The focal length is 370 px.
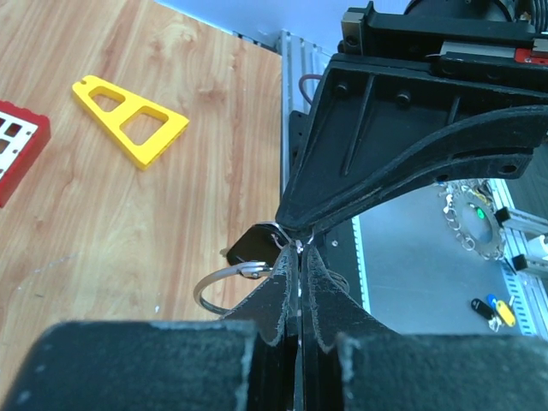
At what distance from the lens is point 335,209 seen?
0.16 m

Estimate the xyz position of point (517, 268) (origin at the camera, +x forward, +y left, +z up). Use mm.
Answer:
(684, -478, -124)

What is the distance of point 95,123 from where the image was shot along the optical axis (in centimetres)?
45.7

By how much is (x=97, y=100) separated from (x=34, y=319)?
10.39 inches

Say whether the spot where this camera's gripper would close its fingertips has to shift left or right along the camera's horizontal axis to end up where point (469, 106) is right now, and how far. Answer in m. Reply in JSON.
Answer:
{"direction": "right", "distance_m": 0.073}

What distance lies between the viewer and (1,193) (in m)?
0.36

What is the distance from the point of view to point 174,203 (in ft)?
1.48

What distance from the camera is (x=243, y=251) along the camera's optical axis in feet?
0.59

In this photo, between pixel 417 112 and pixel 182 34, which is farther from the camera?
pixel 182 34

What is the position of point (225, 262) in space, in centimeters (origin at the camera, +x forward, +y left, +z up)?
(44.4, 5.6, -6.7)

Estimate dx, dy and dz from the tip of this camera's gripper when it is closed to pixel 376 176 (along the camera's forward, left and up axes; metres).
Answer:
(0.007, -0.033, 0.031)

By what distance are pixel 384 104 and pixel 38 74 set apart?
448 millimetres

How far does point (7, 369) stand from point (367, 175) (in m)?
0.34

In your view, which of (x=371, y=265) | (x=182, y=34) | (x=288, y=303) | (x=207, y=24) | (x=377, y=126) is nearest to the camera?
(x=288, y=303)

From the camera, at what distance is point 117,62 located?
1.687ft

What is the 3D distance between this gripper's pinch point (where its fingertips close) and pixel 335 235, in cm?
39.0

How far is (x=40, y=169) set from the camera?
1.330 ft

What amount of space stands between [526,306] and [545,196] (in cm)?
265.1

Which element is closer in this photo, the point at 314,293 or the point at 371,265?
the point at 314,293

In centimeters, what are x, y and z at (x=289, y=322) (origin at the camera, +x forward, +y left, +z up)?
(7.9, -0.4, -2.5)

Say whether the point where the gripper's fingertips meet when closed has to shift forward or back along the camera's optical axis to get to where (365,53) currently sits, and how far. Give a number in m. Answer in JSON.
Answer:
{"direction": "forward", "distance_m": 0.024}

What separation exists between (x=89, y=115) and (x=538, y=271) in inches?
32.49

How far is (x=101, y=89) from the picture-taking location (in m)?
0.47

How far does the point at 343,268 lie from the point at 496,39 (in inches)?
15.70

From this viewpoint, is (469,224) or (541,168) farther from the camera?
(541,168)

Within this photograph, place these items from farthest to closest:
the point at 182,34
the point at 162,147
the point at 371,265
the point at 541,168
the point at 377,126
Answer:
the point at 541,168
the point at 182,34
the point at 371,265
the point at 162,147
the point at 377,126

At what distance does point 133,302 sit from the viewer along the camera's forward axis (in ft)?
1.25
